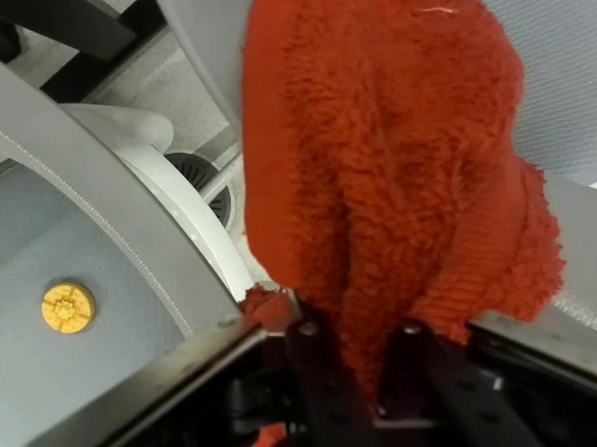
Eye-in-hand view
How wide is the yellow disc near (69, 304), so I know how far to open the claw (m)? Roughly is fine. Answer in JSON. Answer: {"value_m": 0.08}
